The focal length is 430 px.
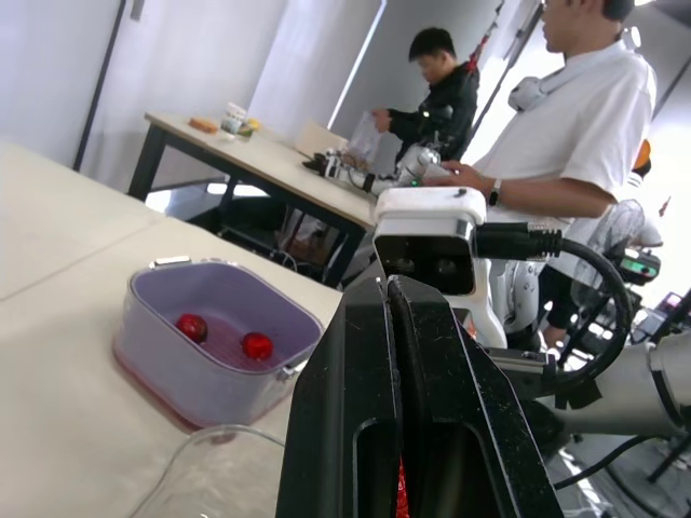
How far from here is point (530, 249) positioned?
0.525 ft

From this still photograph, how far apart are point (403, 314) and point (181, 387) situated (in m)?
0.28

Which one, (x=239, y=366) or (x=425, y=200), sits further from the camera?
(x=239, y=366)

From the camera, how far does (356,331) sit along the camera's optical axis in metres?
0.07

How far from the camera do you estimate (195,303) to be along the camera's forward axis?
16.17 inches

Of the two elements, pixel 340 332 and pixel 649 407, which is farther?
pixel 649 407

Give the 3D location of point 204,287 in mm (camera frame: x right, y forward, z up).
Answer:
(-136, 409, -26)

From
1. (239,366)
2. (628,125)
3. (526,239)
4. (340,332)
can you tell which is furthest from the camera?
(628,125)

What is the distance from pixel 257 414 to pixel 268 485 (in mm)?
63

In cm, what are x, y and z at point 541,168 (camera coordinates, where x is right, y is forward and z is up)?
(43.7, 94.4, 20.5)

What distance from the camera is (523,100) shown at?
3.220 ft

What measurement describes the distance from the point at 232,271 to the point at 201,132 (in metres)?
1.07

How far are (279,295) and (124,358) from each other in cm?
15.0

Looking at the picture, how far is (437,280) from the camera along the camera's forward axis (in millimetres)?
180

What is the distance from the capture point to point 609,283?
0.17 meters

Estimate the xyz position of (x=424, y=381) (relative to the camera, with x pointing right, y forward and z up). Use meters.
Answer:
(0.011, 0.061, -0.018)

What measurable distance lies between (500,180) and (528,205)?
0.08 m

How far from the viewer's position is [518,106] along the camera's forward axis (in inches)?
39.08

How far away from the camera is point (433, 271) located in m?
0.18

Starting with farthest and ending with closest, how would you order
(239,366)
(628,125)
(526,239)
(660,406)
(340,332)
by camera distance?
(628,125), (239,366), (660,406), (526,239), (340,332)

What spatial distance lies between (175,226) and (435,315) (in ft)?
2.17

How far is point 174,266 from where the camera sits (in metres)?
0.37

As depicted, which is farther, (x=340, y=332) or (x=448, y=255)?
(x=448, y=255)
